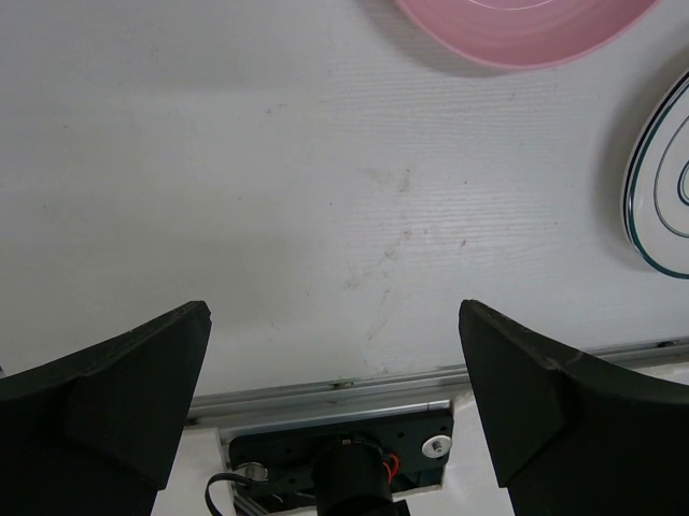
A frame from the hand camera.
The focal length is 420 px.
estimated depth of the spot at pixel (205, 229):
26.8 centimeters.
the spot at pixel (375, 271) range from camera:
30.2 centimeters.
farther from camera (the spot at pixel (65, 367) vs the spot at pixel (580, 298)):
The spot at pixel (580, 298).
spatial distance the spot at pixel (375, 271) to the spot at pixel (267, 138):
11.7 centimeters.
